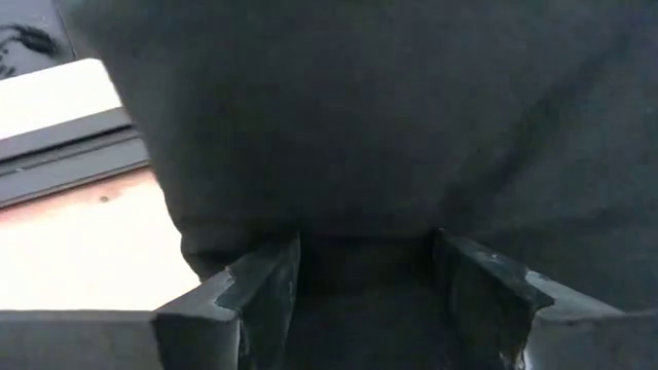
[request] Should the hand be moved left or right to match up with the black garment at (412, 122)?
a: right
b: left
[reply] a
